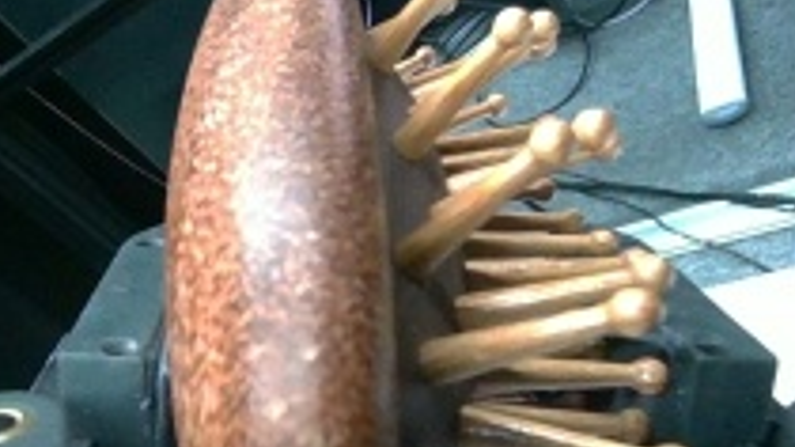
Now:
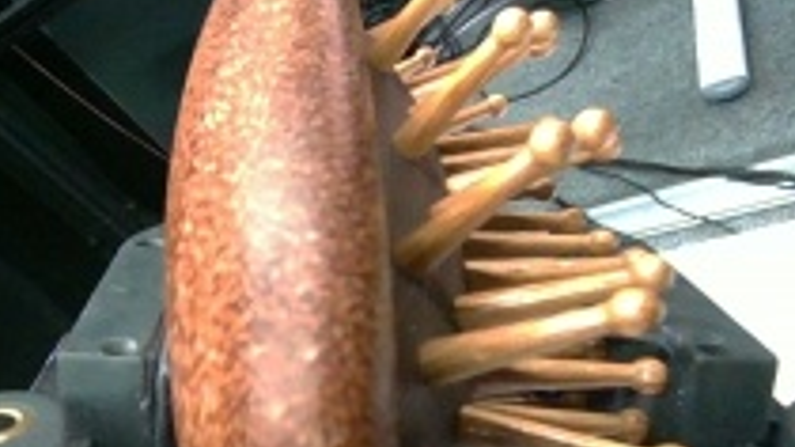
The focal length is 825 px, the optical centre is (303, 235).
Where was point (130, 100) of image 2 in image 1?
[138, 134]
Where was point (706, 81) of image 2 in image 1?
[706, 106]
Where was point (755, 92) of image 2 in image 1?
[755, 116]
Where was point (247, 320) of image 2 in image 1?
moved
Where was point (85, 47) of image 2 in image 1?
[96, 86]
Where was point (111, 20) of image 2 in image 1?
[122, 60]
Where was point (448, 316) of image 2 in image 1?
on the gripper
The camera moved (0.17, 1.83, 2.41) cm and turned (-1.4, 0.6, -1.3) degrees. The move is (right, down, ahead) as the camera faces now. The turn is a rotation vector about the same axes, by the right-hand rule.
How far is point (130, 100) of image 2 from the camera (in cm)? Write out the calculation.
Match in image 1: (138, 134)
Lens distortion: small
Without the rotation = (138, 134) rotated by (1.4, -0.6, 1.3) degrees = (131, 109)
Disparity in y = 109 - 100 = 9 px, too small to triangulate
Depth ≈ 148.0 cm
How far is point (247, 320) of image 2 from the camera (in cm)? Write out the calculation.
Match in image 1: it moved, so can't triangulate
Depth ≈ 6.2 cm
